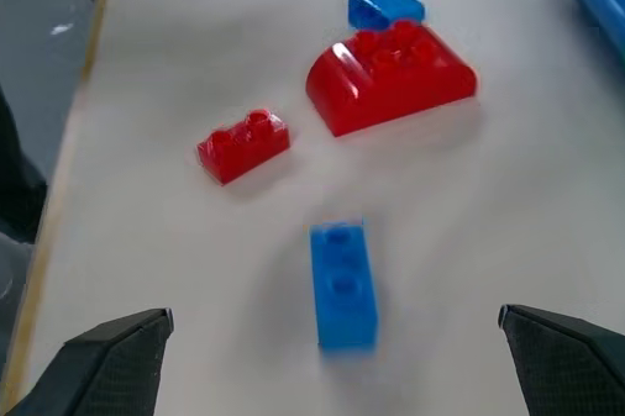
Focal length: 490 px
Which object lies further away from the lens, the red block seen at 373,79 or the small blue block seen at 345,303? Probably the red block.
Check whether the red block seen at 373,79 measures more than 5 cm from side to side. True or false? false
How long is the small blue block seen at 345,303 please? 4.0 cm.
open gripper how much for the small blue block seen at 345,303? It's about 1.7 cm across.
